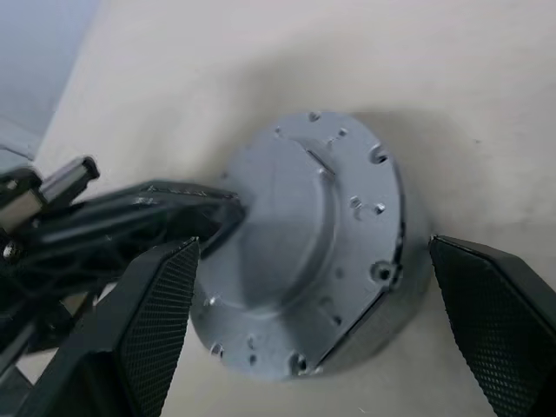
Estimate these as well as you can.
How far from the camera would you say the point at (x=23, y=187) is, in centimetres?
12.3 cm
Depth of the round silver-grey lid at (x=304, y=239) from the viewer, in centimetres?
10.0 cm
The point at (x=234, y=367) further away than the point at (x=131, y=303)? Reply YES or NO.
YES
What's the depth to the point at (x=74, y=318), in centimetres?
13.9 cm
Figure out the depth difference between the point at (x=209, y=321) and the closer point at (x=316, y=240)
Answer in centimetres.
2.2 cm
